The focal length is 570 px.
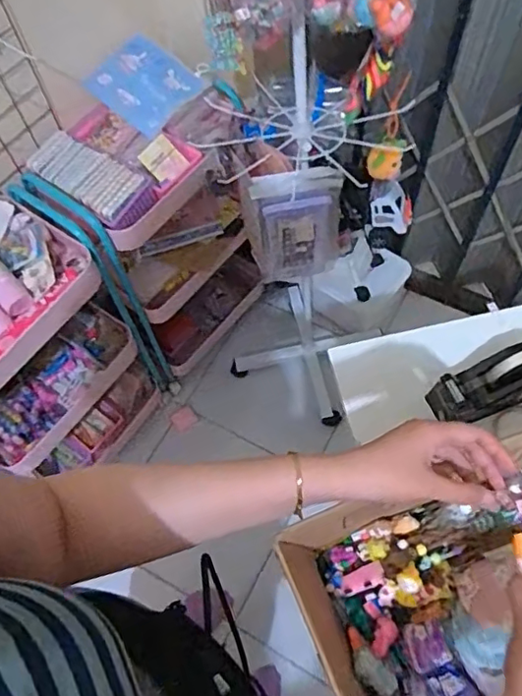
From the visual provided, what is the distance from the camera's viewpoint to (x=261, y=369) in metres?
1.537

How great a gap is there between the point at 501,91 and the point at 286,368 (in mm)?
801

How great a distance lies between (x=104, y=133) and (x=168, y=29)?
0.335 meters

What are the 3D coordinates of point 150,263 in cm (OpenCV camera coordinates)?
(-25.4, -19.4, 131.2)

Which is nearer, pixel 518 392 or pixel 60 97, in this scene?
pixel 518 392

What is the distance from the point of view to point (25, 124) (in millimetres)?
1034

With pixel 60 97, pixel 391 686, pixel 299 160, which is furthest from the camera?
pixel 60 97

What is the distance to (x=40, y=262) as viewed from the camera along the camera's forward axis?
95.1 centimetres

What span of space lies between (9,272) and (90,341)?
12.21 inches

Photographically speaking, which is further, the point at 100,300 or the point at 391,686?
the point at 100,300

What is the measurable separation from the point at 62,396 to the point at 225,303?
1.702 feet

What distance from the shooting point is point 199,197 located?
1311 millimetres

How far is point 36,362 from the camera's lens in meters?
1.217

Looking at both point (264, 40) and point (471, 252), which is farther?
point (471, 252)

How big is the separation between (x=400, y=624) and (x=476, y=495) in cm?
20.2

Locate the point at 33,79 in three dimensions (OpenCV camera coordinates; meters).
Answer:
(-0.391, -0.462, 0.975)

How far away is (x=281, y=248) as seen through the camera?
1003 millimetres

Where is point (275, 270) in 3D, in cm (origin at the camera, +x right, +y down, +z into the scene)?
(2.7, -14.4, 106.0)

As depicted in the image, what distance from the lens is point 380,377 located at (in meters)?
0.825

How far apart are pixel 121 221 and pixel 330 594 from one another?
2.274 ft

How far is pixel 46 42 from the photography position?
132.0cm

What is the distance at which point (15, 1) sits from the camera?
1202 mm

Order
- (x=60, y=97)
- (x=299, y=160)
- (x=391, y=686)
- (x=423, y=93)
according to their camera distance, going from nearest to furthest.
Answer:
(x=391, y=686) < (x=299, y=160) < (x=60, y=97) < (x=423, y=93)
